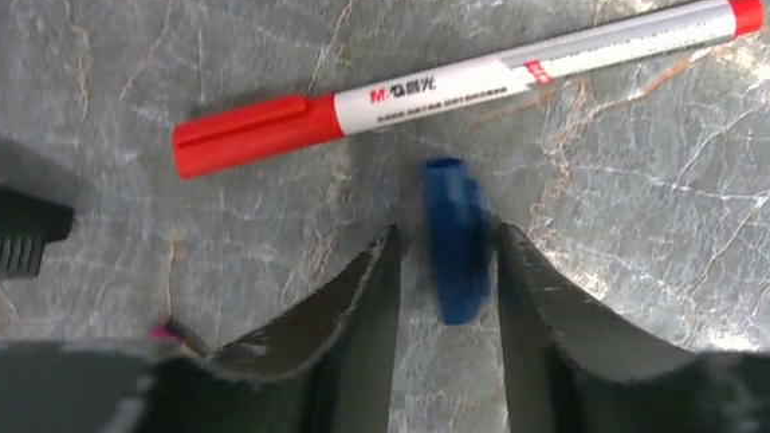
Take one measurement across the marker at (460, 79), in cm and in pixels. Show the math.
Actual size ≈ 13.8 cm
Opposite edges: (174, 153), (760, 3)
Size in pixels = sqrt((760 - 174)^2 + (153 - 3)^2) = 605 px
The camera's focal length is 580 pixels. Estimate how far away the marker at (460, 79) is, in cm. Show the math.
Depth = focal length * actual size / size in pixels = 580 * 13.8 / 605 = 13.2 cm
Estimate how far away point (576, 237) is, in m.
0.15
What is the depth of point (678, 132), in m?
0.15
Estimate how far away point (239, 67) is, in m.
0.14
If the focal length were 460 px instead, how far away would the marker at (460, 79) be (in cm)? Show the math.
Depth = focal length * actual size / size in pixels = 460 * 13.8 / 605 = 10.5 cm
